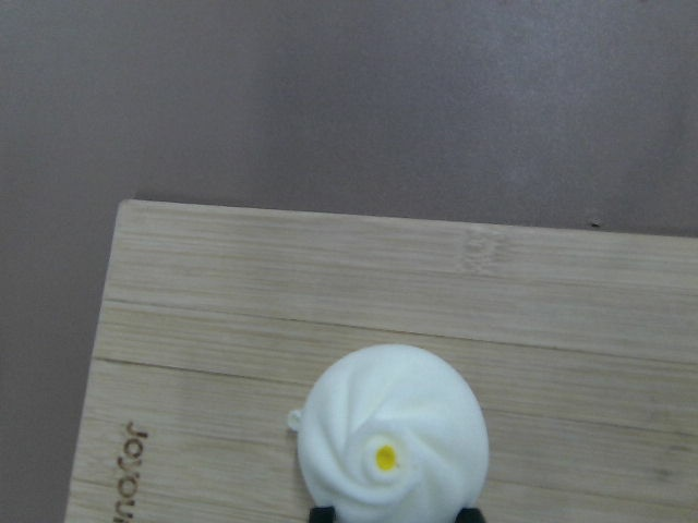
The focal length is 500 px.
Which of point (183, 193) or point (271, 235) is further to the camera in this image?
point (183, 193)

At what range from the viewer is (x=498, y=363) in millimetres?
172

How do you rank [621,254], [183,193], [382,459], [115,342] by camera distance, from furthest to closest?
1. [183,193]
2. [115,342]
3. [621,254]
4. [382,459]

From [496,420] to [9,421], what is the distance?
0.201 m

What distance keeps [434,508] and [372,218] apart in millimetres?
98

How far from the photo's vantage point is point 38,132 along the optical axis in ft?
0.766

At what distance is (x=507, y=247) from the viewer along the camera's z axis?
0.178 meters

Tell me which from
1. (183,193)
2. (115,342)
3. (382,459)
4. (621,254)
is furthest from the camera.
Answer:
(183,193)

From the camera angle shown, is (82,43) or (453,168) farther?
(82,43)

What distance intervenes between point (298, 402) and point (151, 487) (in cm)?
6.3

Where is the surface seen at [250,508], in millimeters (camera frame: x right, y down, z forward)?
(-35, 87, 177)

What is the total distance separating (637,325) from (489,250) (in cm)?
5.4

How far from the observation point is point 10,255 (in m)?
0.226

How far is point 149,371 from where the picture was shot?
0.623 feet

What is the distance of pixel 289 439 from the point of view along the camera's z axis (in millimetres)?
178

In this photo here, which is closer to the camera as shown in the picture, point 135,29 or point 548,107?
point 548,107

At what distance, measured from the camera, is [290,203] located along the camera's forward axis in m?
0.211

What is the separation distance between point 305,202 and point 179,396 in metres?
0.090

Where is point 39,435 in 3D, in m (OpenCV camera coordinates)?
(-0.131, 0.074, 0.211)

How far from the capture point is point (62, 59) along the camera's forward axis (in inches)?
9.36

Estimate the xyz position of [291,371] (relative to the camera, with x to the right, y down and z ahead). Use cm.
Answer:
(-2.1, 4.0, 18.2)

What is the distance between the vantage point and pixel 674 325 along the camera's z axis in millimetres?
166

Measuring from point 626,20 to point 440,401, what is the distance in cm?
17.0
